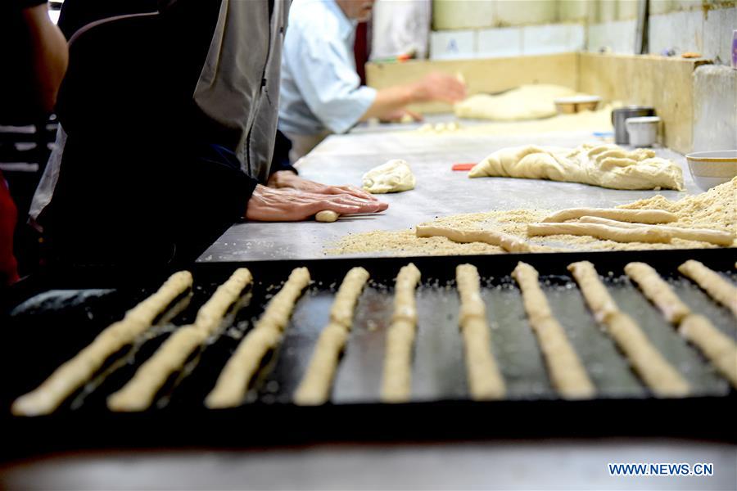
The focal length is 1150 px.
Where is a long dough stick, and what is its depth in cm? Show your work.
Location: (100, 349)
Endpoints: (21, 415), (190, 274)
Size in the image = sqrt((190 - 21)**2 + (415 - 274)**2) = 220 px
Actual size ~ 27.0 cm
Distance from the camera = focal length * actual size / size in the image = 1150 * 27.0 / 220 = 141.1 cm
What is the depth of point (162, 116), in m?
2.011
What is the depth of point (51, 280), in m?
1.644
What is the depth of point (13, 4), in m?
1.544
